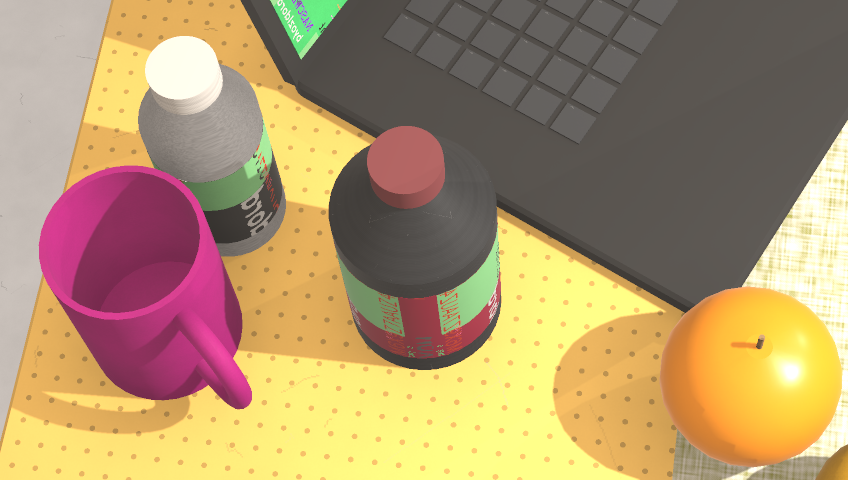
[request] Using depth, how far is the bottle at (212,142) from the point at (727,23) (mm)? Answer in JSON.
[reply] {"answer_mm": 268}
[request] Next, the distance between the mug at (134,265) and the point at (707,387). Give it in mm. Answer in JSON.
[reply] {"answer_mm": 273}
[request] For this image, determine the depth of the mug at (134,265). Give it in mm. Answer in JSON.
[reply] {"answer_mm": 830}
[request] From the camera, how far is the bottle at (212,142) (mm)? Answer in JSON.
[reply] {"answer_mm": 750}
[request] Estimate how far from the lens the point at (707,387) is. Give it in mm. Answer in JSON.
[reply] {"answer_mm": 732}
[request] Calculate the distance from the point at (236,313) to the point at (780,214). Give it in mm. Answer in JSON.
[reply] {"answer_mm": 252}
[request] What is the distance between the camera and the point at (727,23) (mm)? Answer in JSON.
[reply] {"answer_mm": 862}
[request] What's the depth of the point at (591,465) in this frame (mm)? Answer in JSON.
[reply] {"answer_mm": 786}
